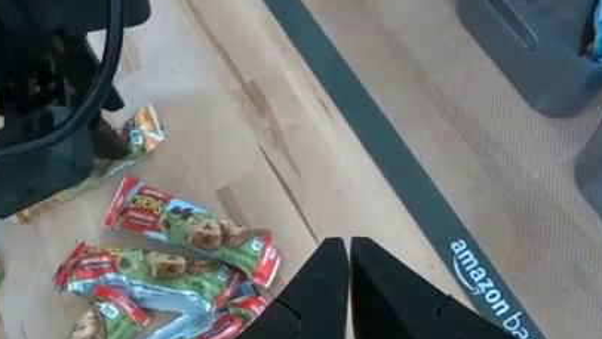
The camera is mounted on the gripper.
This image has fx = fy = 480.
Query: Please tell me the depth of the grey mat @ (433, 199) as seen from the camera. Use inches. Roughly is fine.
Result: 12
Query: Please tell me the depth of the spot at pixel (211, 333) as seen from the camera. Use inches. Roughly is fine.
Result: 11
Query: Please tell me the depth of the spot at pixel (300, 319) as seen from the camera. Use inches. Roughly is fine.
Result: 3
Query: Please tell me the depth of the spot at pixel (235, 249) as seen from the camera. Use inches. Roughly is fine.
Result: 12
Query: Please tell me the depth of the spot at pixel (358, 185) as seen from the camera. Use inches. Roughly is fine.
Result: 13
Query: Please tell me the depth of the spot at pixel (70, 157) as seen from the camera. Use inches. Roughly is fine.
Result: 8
